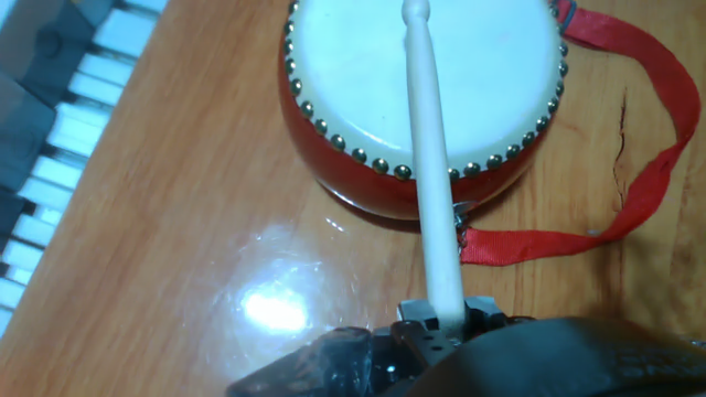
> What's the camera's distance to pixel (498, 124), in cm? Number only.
27.5
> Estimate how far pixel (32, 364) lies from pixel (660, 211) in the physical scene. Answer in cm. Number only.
46.3
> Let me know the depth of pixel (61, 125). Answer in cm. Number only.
38.4
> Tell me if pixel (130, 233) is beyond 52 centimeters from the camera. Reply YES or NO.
NO
